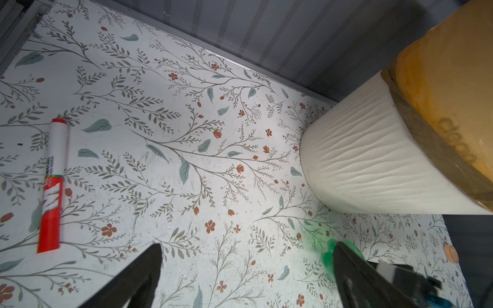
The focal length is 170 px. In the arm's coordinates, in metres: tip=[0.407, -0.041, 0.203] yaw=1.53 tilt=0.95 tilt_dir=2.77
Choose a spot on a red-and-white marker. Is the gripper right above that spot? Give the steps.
Red-and-white marker: at (52, 186)
Going straight down, the gripper lands at: (191, 242)
Offset right in the image ≈ -0.163 m
Offset up in the image ≈ 0.057 m
Image right, in the arm's axes = (cos(yaw), sin(yaw)) = (cos(1.53), sin(1.53)) = (0.041, 0.999)
Image up, in the arm's axes = (-sin(yaw), cos(yaw)) = (-0.999, 0.041)
Move = offset right × image right + offset up × image up = -0.163 × (0.041, 0.999) + 0.057 × (-0.999, 0.041) = (-0.064, -0.161) m
Target = tip + move = (0.407, -0.041) + (-0.064, -0.161) = (0.343, -0.202) m
Distance to move = √((-0.064)² + (-0.161)²) = 0.173 m
Lined up (within 0.02 m)? 0.173 ≥ 0.02, so no
